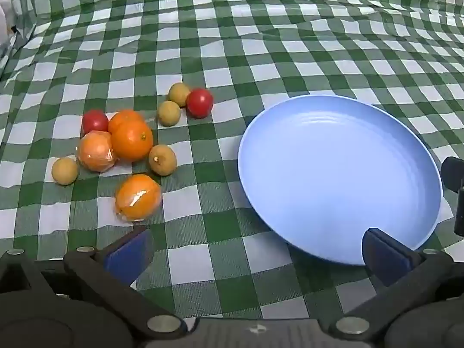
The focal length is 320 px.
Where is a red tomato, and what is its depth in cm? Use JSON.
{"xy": [200, 101], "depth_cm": 34.0}
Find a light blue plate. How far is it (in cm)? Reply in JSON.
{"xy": [327, 167], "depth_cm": 30.9}
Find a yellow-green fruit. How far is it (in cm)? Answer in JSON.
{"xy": [64, 171], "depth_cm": 25.6}
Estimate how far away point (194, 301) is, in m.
0.215
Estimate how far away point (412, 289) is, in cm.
7.0
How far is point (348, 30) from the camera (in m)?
0.505
